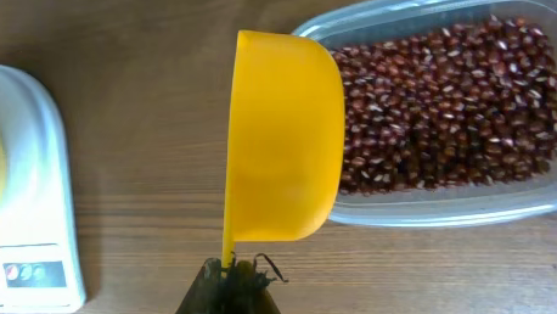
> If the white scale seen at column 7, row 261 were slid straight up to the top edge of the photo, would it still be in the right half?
no
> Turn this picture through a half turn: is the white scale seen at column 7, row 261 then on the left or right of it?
right
